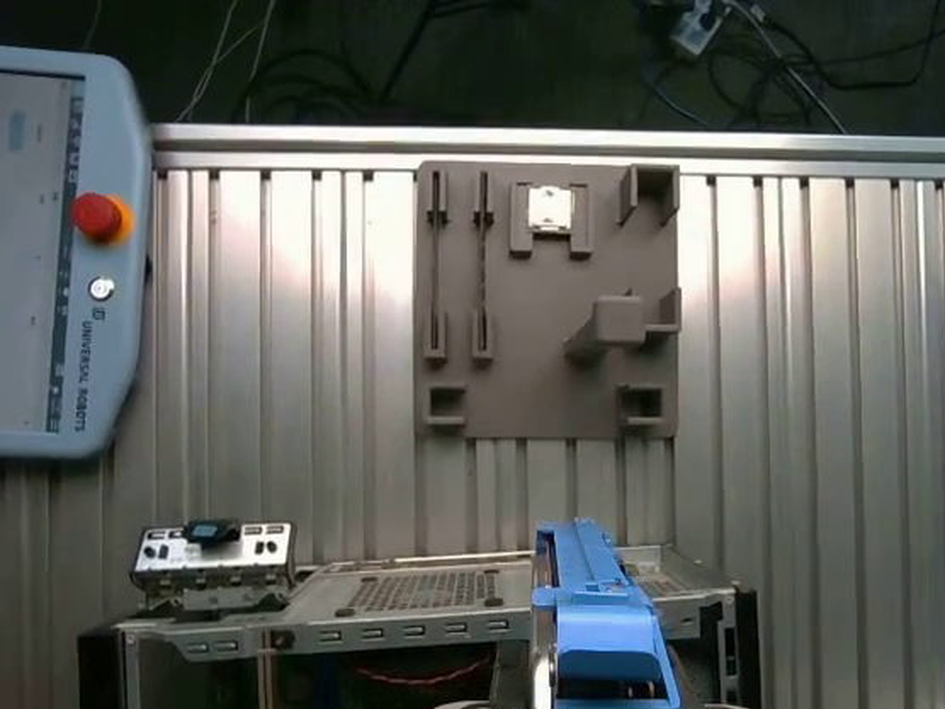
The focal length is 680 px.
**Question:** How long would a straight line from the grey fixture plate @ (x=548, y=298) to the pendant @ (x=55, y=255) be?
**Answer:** ~36.2 centimetres

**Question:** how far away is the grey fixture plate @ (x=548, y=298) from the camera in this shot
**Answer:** ~52.9 centimetres

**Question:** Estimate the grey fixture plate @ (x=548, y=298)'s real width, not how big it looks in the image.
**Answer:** ~20.3 centimetres

